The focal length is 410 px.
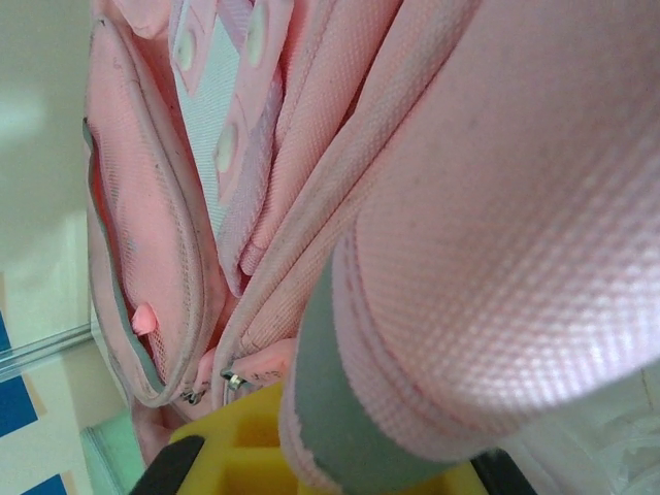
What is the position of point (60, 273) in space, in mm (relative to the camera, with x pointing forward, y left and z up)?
(692, 460, -48)

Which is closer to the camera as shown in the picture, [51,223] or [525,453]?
[525,453]

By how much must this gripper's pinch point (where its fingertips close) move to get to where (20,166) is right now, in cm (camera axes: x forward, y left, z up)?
(41.0, 38.8, 13.4)

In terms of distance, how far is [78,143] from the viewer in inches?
20.72

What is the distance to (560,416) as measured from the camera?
0.16 meters

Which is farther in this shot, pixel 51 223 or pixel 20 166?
pixel 51 223

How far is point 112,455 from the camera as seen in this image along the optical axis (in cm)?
56.1

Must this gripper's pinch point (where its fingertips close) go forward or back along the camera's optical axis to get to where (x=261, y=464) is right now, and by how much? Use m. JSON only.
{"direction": "back", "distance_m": 0.035}

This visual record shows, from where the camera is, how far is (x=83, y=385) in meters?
0.82

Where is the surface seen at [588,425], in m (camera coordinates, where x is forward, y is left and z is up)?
(0.151, -0.099, -0.068)

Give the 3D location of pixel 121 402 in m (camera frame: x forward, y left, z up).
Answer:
(0.825, 0.423, -0.323)

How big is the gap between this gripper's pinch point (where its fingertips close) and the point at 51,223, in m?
0.66

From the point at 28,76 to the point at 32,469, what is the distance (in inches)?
26.37

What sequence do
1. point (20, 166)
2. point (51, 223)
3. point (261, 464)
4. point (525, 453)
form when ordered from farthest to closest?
point (51, 223), point (20, 166), point (525, 453), point (261, 464)

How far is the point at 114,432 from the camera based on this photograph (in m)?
0.58

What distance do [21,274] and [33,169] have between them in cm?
22.1

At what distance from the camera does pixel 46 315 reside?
755mm

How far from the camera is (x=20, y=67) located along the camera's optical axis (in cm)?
42.2

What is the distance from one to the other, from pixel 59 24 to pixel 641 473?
22.19 inches

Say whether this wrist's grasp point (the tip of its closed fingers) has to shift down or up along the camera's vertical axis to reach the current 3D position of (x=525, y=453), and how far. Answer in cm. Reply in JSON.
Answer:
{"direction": "down", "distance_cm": 5.6}

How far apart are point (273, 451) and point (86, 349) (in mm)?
967

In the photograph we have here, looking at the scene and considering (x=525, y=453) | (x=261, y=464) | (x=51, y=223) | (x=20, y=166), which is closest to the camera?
(x=261, y=464)

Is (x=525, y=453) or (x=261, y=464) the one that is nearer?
(x=261, y=464)

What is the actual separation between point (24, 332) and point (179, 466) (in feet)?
2.94

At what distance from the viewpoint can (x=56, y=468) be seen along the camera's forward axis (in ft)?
2.36

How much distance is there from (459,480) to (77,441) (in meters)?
0.92

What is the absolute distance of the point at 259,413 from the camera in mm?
73
